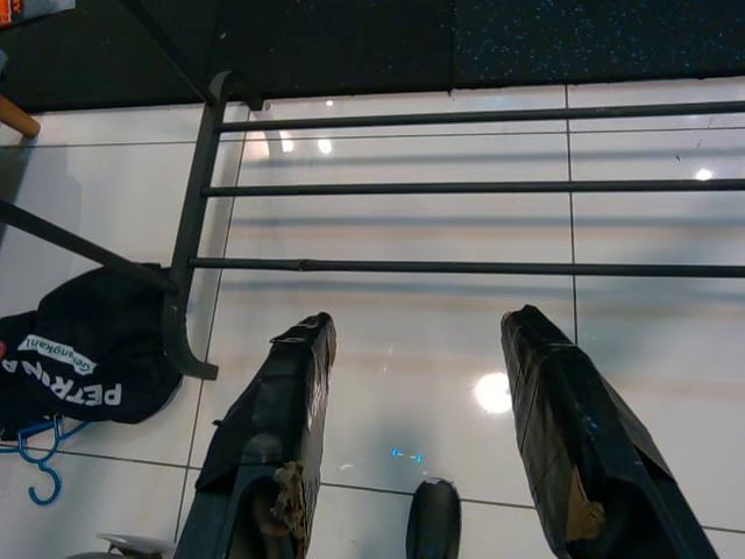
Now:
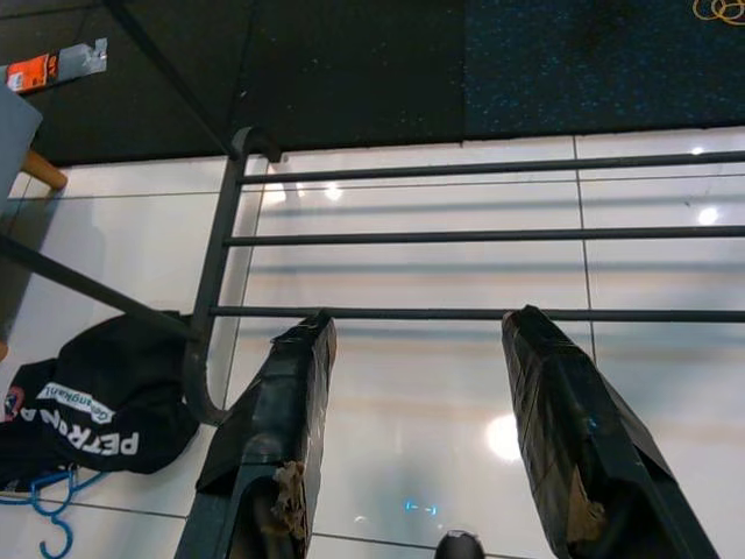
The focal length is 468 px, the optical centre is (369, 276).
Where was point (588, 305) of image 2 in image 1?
[572, 259]
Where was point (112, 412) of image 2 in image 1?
[94, 364]
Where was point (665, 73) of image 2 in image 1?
[664, 18]
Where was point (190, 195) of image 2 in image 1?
[168, 144]
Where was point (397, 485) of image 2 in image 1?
[378, 434]
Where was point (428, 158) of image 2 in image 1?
[415, 107]
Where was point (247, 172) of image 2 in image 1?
[225, 120]
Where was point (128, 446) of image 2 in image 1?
[111, 397]
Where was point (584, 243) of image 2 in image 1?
[571, 197]
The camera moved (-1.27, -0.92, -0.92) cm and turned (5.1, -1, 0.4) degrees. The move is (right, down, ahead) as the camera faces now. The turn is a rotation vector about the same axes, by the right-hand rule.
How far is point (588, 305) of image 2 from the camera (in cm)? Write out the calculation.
Same point in image 1: (572, 259)
Lens distortion: small
With the camera's turn undone = (572, 259) rotated by (-5.1, 1, -0.4) degrees = (582, 299)
Parallax in x = 582 - 588 = -6 px, too small to triangulate
Depth: about 67.6 cm
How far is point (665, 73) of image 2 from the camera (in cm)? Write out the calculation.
Same point in image 1: (664, 18)
Lens distortion: small
With the camera's turn undone = (664, 18) rotated by (-5.1, 1, -0.4) degrees = (661, 65)
Parallax in y = 65 - 73 = -8 px, too small to triangulate
Depth: about 75.2 cm
